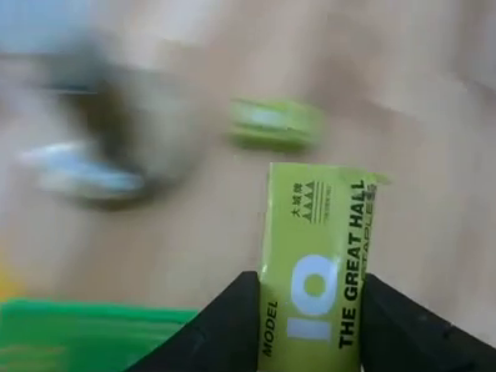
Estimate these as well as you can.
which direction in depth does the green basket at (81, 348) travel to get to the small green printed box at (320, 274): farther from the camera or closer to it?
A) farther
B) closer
B)

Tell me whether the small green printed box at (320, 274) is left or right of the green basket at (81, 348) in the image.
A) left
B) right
B)

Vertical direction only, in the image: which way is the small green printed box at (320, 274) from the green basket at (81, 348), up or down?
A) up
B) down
A)

